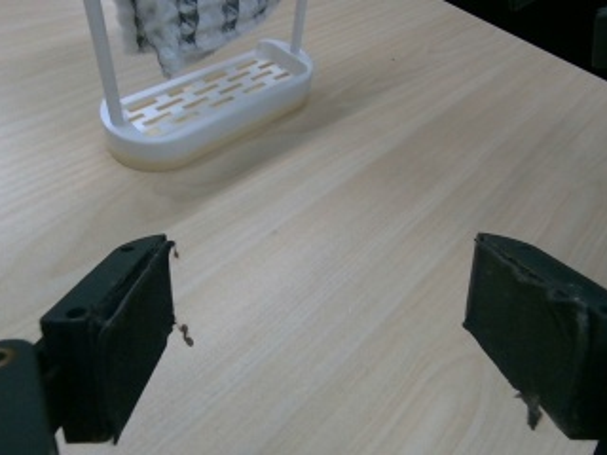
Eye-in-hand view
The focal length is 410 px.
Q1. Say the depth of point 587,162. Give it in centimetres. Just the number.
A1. 33.8

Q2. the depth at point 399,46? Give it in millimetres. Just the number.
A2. 410

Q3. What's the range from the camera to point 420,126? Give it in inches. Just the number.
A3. 13.1

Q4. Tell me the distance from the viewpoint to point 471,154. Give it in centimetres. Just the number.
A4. 32.2

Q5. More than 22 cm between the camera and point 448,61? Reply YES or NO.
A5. YES

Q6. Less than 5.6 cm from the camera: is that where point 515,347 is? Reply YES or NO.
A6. NO

